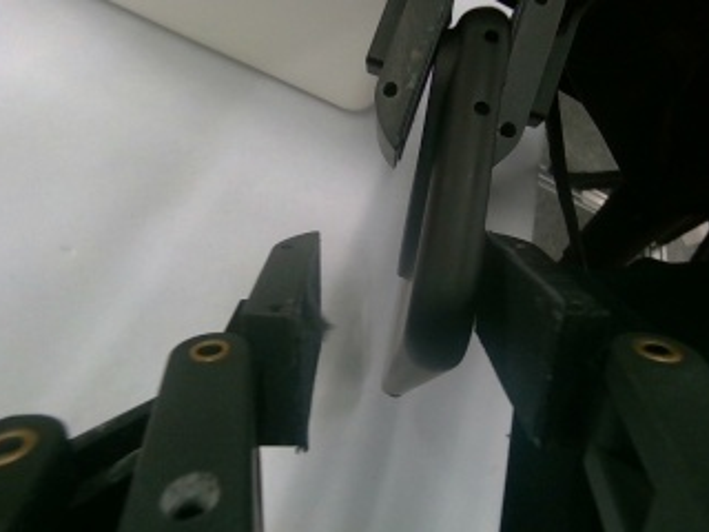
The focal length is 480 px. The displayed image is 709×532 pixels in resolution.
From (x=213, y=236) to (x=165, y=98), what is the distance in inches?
3.85

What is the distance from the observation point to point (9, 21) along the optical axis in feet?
0.914

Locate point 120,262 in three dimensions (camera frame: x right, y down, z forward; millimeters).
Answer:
(-116, -2, 237)

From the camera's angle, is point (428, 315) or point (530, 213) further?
point (530, 213)

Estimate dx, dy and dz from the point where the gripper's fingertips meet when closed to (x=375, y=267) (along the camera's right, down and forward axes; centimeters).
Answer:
(0.3, -0.1, 17.3)

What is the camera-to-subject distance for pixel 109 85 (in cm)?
28.1

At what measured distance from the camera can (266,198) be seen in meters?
0.281

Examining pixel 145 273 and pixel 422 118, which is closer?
pixel 145 273

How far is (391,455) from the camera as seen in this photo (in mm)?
239

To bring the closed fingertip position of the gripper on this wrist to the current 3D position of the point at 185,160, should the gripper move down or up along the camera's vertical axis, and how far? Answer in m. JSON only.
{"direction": "up", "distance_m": 0.062}

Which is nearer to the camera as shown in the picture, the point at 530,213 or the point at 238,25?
the point at 238,25

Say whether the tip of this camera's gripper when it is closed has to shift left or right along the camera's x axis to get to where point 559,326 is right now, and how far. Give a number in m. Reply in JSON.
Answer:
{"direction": "right", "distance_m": 0.023}

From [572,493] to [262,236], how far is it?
8.63 inches

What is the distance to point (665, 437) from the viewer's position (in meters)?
0.055

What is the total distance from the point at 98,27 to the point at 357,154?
0.179m

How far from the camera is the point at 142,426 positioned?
0.236ft

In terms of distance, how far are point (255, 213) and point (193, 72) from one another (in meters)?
0.109

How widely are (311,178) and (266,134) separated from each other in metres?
0.041

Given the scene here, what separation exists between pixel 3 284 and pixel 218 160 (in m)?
0.125

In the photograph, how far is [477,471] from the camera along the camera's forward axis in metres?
0.250

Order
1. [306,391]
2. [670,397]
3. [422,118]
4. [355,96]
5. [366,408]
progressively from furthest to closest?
[422,118], [355,96], [366,408], [306,391], [670,397]

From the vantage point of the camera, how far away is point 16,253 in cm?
22.4

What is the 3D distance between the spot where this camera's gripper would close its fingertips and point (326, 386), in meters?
0.147

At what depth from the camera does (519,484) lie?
25.6cm

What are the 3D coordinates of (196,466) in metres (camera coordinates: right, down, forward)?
(-0.017, 0.022, 0.053)

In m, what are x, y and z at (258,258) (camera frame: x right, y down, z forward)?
(-0.053, -0.004, 0.262)

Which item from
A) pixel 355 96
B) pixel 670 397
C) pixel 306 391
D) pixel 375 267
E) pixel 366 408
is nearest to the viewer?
pixel 670 397
